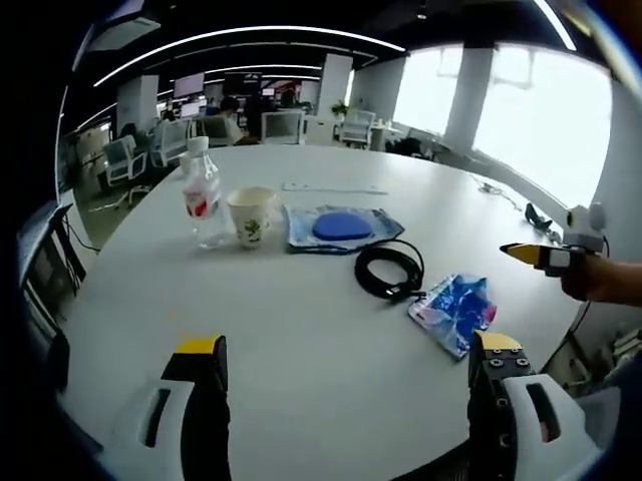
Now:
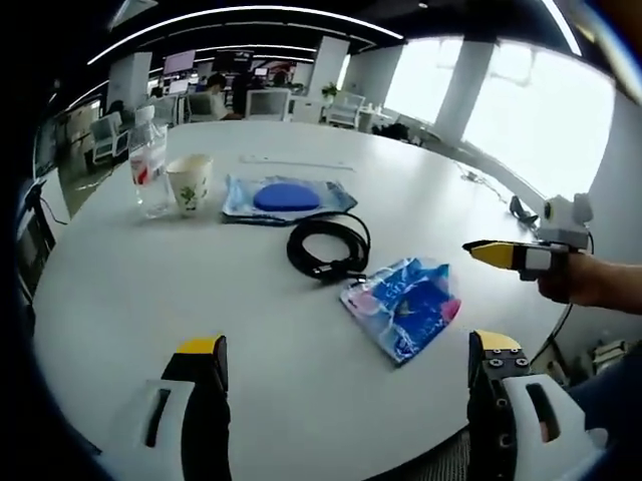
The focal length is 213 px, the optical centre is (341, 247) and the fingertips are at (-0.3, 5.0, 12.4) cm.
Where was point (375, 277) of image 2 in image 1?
[431, 293]
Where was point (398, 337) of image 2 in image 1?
[456, 339]
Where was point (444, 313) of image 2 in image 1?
[485, 317]
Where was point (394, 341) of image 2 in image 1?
[455, 343]
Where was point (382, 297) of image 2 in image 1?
[440, 308]
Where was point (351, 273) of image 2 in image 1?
[413, 291]
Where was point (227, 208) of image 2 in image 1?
[292, 240]
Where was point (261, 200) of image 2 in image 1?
[320, 231]
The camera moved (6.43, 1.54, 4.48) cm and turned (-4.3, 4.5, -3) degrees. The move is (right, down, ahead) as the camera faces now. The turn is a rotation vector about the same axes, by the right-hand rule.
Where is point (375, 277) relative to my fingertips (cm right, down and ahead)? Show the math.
In image 1: (431, 293)
Lens distortion: too large to triangulate
Depth by eye ≈ 26.0 cm
Right of the camera ≈ 4.3 cm
Down from the camera ≈ 3.7 cm
Offset = (right, down, depth) - fingertips = (4.3, 3.7, 26.0) - (-0.3, 5.0, 12.4) = (4.6, -1.3, 13.6) cm
Between the fingers? no
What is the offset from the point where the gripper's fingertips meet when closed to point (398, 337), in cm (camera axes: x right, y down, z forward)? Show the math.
In image 1: (456, 339)
Lens distortion: too large to triangulate
Depth by eye ≈ 18.8 cm
Right of the camera ≈ 5.6 cm
Down from the camera ≈ 8.7 cm
Offset = (right, down, depth) - fingertips = (5.6, 8.7, 18.8) - (-0.3, 5.0, 12.4) = (5.9, 3.7, 6.4) cm
Between the fingers? no
